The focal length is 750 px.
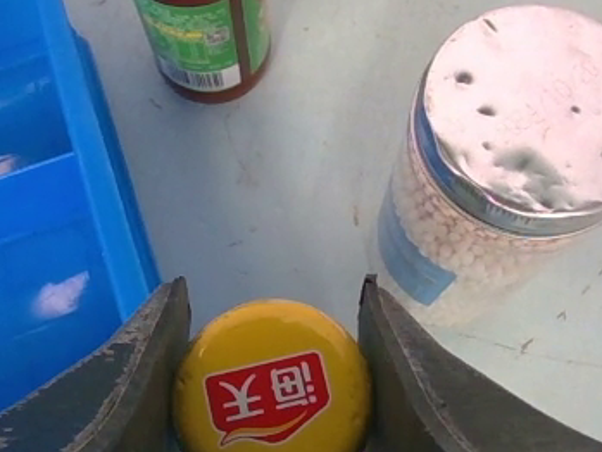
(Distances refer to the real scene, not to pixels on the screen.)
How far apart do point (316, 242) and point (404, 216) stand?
0.10m

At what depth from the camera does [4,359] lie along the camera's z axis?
0.30 meters

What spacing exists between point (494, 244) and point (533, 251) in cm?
1.1

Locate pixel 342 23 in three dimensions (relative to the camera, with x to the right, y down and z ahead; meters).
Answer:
(0.019, -0.096, 0.353)

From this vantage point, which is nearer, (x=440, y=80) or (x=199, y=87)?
(x=440, y=80)

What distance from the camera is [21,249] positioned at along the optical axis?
0.31 m

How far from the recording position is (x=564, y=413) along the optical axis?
0.30 meters

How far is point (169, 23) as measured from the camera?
0.28 meters

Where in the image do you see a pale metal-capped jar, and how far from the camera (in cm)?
[526, 152], 17.5 cm

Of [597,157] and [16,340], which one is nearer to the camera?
[597,157]

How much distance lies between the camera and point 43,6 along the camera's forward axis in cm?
25.8

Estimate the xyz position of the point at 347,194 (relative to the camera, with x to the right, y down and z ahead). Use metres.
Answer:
(0.020, -0.014, 0.329)

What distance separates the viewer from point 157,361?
0.11m

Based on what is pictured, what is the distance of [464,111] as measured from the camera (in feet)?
0.58

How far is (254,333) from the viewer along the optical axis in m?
0.12

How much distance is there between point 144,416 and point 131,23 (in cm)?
30.2

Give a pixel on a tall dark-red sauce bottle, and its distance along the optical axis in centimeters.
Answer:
(271, 406), 11.9 centimeters

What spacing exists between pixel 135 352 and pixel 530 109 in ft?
0.38

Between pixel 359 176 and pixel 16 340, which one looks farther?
pixel 359 176
